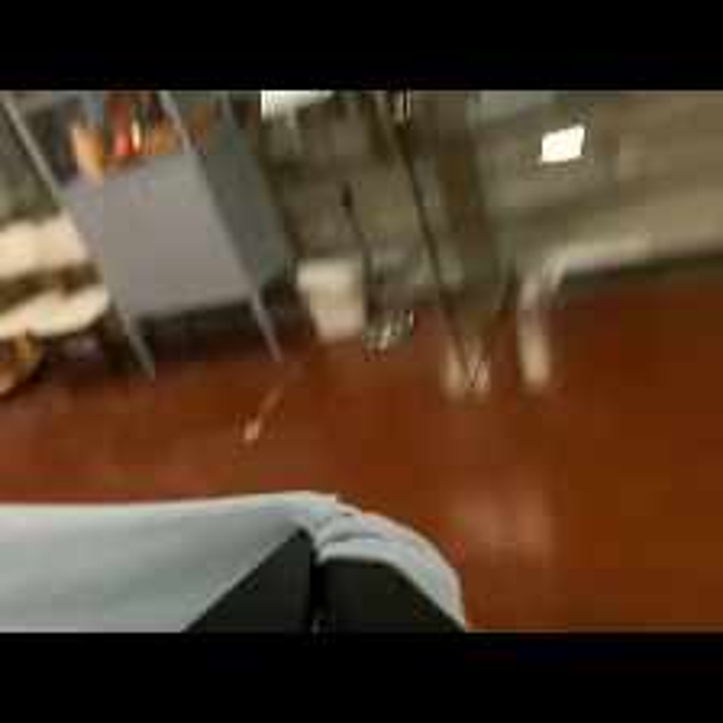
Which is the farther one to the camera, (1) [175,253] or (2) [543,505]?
(1) [175,253]

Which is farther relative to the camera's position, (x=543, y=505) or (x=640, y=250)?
(x=640, y=250)

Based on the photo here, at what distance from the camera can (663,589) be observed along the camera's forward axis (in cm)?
137.1

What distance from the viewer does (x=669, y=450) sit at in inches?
65.19

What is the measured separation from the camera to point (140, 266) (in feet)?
8.422

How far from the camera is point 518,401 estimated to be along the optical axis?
6.530 feet

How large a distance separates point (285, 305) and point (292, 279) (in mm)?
107

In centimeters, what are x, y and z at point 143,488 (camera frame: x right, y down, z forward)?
(-52.3, 26.5, 228.1)

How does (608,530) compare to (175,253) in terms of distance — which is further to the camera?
(175,253)

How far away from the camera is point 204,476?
2223 millimetres

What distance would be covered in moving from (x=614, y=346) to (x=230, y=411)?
120.9cm

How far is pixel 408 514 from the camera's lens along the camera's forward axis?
177.3cm

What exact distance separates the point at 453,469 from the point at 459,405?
0.903 ft

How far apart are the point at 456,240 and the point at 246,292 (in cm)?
71.1

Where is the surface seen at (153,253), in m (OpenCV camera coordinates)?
(-0.543, -0.509, 2.513)

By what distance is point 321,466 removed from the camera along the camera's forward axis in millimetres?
2061

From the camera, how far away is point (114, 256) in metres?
2.575

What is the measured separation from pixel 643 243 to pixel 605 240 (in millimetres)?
111

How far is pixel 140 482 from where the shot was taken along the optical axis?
232.0 centimetres

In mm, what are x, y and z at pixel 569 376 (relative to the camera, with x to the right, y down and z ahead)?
(694, -73, 2006)

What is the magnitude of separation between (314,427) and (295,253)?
71.6 cm
